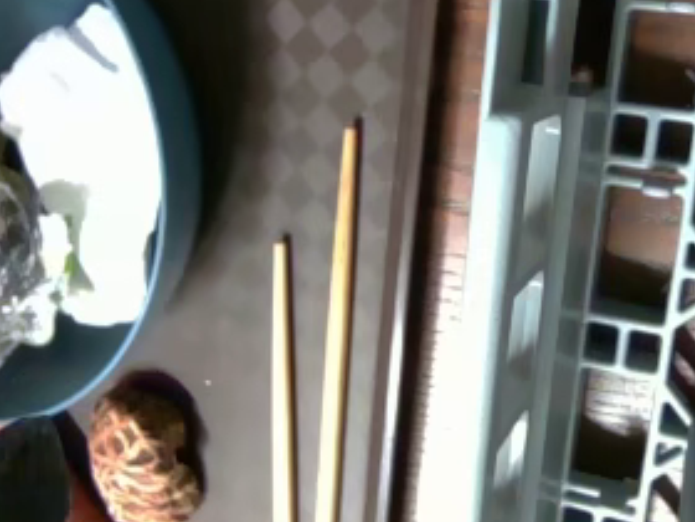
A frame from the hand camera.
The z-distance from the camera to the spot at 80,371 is 32.6 cm.
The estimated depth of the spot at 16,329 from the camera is 33.8 cm.
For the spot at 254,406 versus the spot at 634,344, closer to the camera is the spot at 634,344.
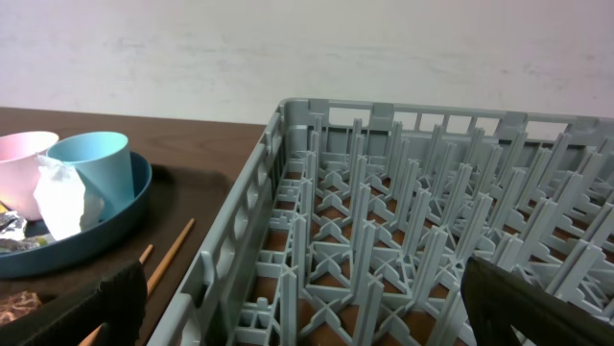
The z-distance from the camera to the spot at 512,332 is 6.7 cm.
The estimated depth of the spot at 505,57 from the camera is 52.5 cm.
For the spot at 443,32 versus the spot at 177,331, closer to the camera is the spot at 177,331.
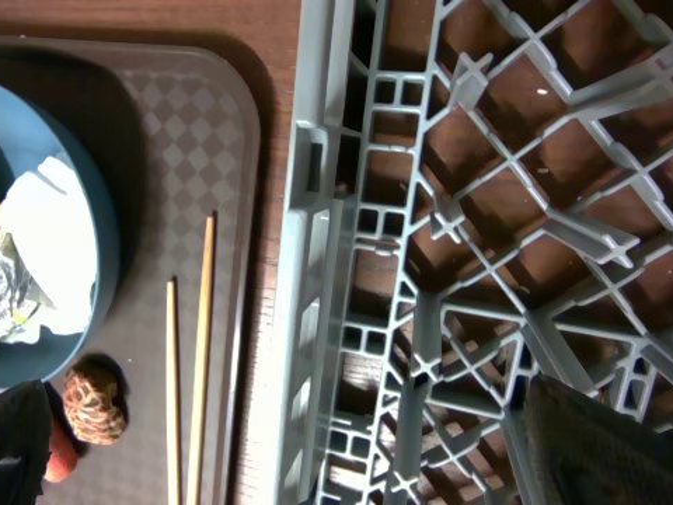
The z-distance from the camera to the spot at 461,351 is 24.3 cm.
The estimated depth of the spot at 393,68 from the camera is 24.0 cm.
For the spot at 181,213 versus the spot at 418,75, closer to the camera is the spot at 418,75.
